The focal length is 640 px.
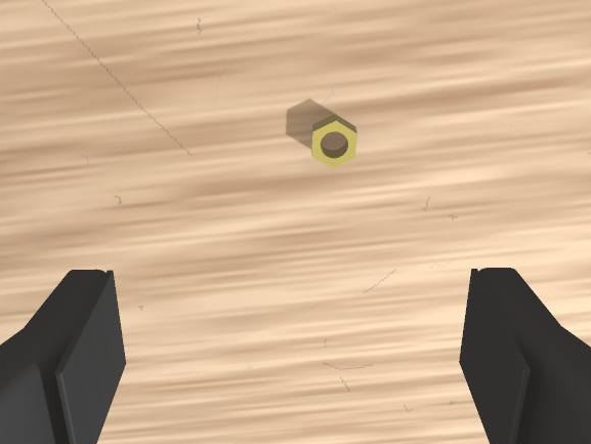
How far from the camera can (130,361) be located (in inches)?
11.27

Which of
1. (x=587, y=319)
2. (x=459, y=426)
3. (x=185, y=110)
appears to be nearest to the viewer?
(x=185, y=110)

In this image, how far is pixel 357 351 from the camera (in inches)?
11.15

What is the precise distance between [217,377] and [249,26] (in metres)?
0.157

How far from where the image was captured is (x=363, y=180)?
0.246 meters

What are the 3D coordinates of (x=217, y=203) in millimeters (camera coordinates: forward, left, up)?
(251, 31, 7)

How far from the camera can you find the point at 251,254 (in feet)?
0.857

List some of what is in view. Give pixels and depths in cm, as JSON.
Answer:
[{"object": "nut", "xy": [338, 154], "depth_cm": 23.5}]

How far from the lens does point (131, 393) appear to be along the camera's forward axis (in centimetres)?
29.5

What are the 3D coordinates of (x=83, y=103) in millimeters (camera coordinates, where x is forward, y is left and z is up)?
(232, 78, 43)

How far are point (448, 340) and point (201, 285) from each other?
11.0cm

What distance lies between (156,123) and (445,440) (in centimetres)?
20.0

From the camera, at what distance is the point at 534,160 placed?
242 millimetres

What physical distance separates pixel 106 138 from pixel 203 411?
137mm

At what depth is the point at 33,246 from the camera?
0.260m

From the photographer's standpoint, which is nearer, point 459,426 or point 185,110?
point 185,110

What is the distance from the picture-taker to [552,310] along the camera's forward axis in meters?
0.273

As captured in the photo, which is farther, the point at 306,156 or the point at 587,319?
the point at 587,319
